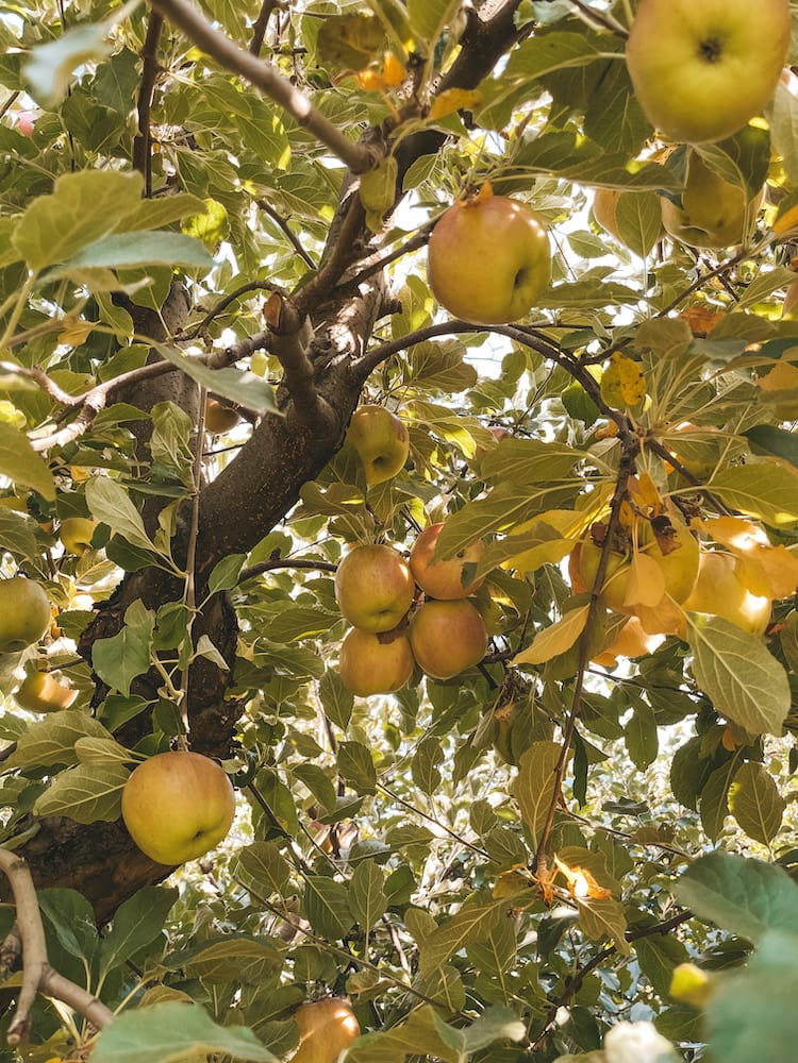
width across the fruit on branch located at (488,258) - 7.6 cm
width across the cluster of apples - 13.5 cm
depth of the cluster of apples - 105.4 cm
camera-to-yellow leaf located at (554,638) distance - 82.0 cm
